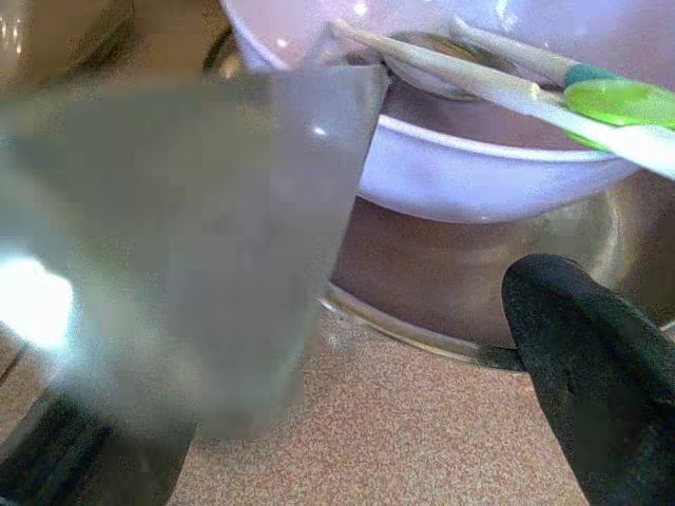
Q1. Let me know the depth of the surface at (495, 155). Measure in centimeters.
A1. ~8.3 cm

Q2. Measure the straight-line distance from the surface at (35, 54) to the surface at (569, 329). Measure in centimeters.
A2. ~17.3 cm

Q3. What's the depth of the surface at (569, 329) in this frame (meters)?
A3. ~0.074 m

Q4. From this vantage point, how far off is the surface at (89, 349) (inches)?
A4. ~3.0 in

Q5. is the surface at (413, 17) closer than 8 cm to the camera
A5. no

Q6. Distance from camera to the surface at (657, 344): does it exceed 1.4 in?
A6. yes

